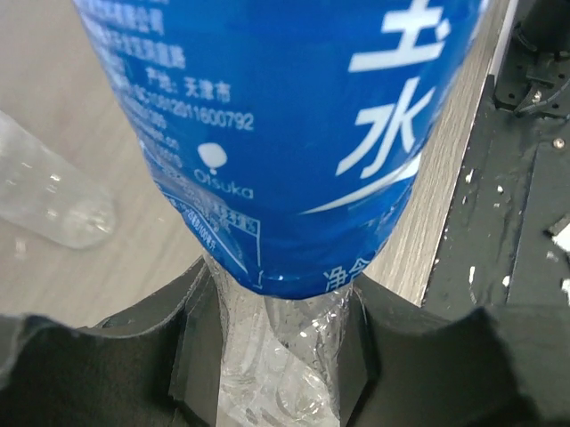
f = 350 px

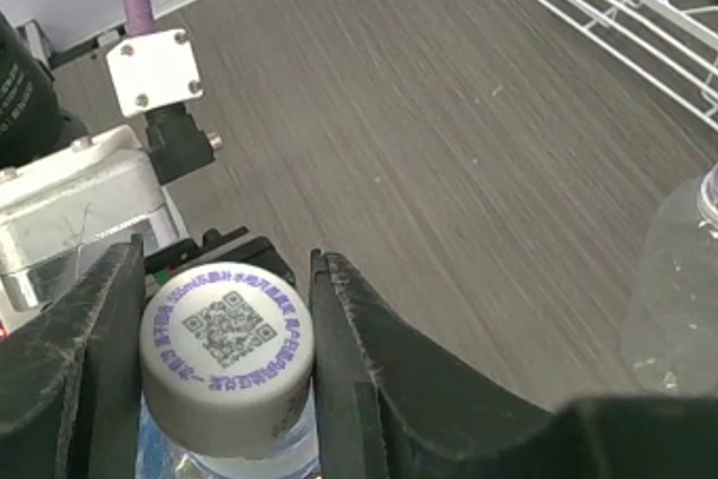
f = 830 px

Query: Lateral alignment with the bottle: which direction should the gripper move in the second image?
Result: right
